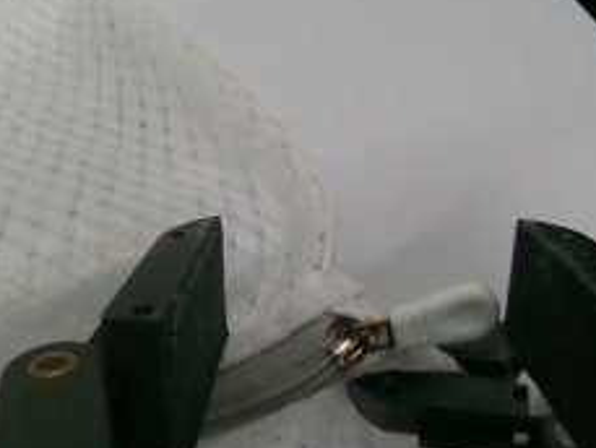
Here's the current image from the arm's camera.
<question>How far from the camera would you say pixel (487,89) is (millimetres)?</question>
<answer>That's 269mm.</answer>
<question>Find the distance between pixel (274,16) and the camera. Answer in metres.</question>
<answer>Pixel (274,16) sits about 0.236m away.</answer>
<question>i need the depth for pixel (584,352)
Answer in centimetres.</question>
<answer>About 7.6cm from the camera.</answer>
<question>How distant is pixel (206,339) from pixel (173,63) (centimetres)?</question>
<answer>12.8cm</answer>
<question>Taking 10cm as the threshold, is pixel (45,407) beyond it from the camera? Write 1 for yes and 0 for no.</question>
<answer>0</answer>
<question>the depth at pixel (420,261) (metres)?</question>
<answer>0.209m or so.</answer>
